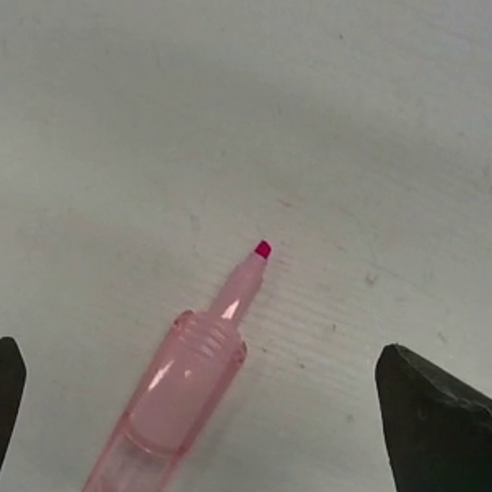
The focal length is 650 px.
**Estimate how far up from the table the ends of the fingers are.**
2.9 inches.

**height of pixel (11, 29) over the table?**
0.0 inches.

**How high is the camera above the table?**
8.9 inches.

